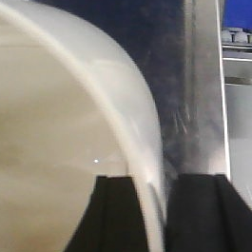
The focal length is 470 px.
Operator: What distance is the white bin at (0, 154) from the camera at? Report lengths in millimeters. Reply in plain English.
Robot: From where the picture was taken, the white bin at (0, 154) is about 183 millimeters away.
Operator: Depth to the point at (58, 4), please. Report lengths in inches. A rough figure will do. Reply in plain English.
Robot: From the viewpoint of this photo, the point at (58, 4) is 14 inches away.
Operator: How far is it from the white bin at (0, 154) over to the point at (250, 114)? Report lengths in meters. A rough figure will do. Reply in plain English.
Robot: The 3D distance between the white bin at (0, 154) and the point at (250, 114) comes to 1.05 meters.
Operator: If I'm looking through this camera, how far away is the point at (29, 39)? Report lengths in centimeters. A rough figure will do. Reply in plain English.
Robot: The point at (29, 39) is at a depth of 17 centimeters.
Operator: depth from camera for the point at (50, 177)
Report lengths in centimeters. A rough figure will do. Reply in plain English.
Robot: The point at (50, 177) has a depth from the camera of 18 centimeters.
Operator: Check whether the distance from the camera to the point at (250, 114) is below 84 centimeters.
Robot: no
